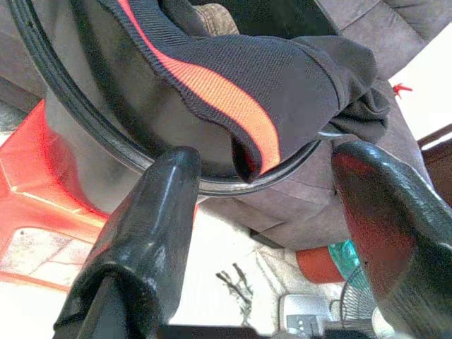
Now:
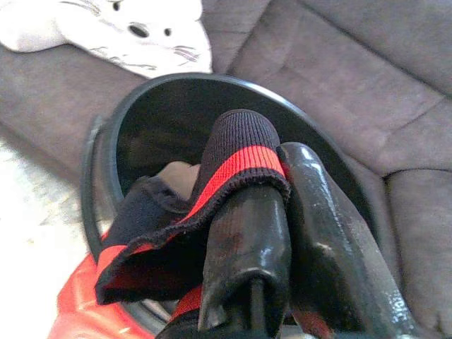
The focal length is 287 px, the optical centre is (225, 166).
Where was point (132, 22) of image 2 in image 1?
out of view
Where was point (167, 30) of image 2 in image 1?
out of view
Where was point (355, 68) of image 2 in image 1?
out of view
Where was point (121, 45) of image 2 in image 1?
out of view
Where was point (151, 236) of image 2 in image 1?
on the gripper
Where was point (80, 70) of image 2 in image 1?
out of view
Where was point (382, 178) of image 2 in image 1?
hidden
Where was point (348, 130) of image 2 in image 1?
hidden
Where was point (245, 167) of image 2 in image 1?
moved
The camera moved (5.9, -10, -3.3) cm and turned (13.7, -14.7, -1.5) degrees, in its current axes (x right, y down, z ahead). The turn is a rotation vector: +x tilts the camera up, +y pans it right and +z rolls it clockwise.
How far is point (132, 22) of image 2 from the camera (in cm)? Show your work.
In image 1: out of view, so can't triangulate
Depth ≈ 61.6 cm
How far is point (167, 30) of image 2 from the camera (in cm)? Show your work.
In image 1: out of view, so can't triangulate
Depth ≈ 64.2 cm
